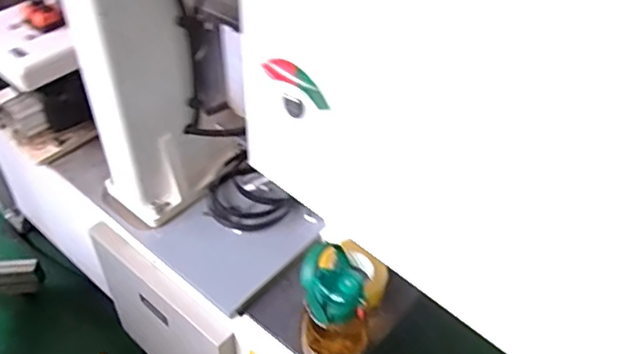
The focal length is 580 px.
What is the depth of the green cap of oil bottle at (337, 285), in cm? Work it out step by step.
Edge pixels: (326, 242), (326, 328)
Physical size ~ 13.9 cm
Size in pixels = 328 - 242 = 86 px
Depth = focal length * physical size / size in pixels = 580 * 13.9 / 86 = 93.7 cm
